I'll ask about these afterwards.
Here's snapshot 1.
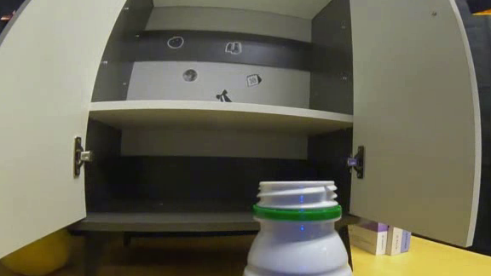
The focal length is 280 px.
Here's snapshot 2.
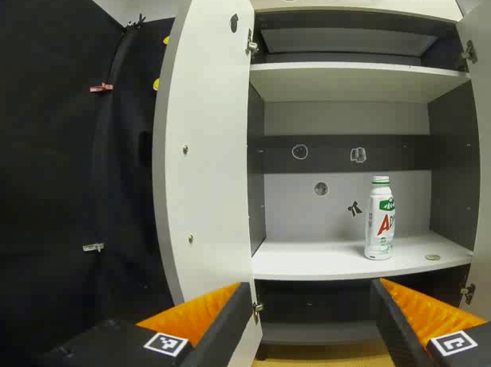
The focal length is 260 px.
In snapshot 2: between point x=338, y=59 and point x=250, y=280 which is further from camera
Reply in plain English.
Seen from the camera, of point x=338, y=59 and point x=250, y=280 the further one is point x=338, y=59.
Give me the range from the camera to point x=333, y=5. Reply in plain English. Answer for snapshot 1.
The z-distance from the camera to point x=333, y=5 is 62.1 cm.
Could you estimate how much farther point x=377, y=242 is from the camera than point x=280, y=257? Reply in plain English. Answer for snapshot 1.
Relative to the camera, point x=377, y=242 is deeper than point x=280, y=257 by 40.7 cm.
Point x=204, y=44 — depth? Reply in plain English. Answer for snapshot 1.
From where the picture was taken, point x=204, y=44 is about 69.2 cm away.
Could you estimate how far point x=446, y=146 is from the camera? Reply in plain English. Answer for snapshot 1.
The z-distance from the camera to point x=446, y=146 is 25.8 cm.
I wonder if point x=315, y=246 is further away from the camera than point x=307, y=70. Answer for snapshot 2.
Yes
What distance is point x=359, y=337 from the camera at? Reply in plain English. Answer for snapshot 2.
Point x=359, y=337 lies at roughly 49.1 cm from the camera.
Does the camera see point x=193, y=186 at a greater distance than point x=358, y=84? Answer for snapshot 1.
Yes
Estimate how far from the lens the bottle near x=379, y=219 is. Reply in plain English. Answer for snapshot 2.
The distance between the camera and the bottle near x=379, y=219 comes out to 48.0 cm.
